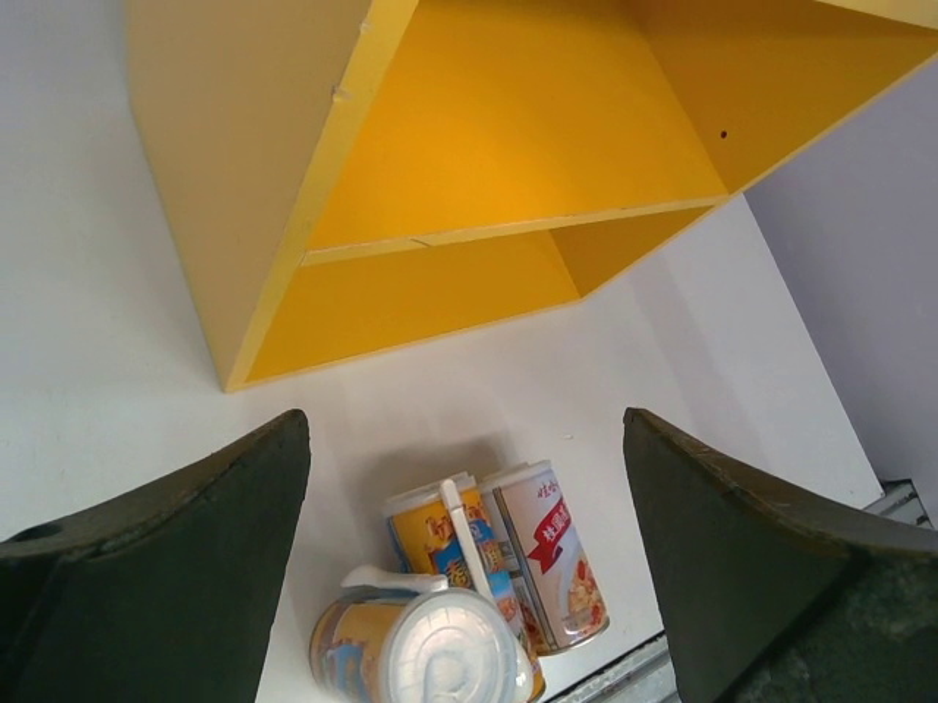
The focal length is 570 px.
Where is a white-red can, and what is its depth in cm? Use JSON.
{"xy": [559, 593], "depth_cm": 37.8}
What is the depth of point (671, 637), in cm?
11.4
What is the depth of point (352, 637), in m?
0.293
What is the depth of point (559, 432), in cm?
50.3
